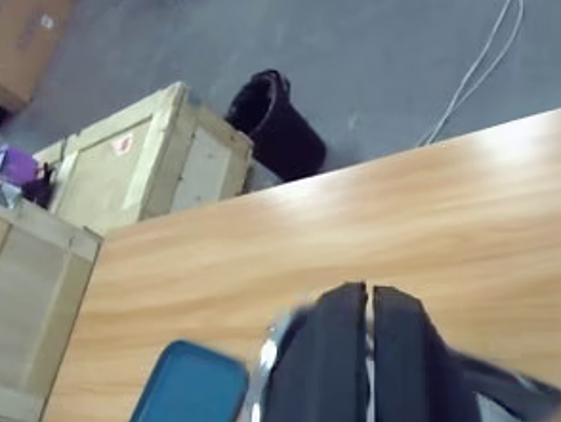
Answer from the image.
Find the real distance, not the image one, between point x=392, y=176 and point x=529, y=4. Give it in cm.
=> approx. 131.9 cm
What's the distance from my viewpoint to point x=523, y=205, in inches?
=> approx. 19.6 in
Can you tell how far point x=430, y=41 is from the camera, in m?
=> approx. 1.883 m
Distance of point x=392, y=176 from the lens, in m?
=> approx. 0.626 m
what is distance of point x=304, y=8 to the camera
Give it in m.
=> approx. 2.489 m
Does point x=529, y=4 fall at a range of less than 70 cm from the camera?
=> no
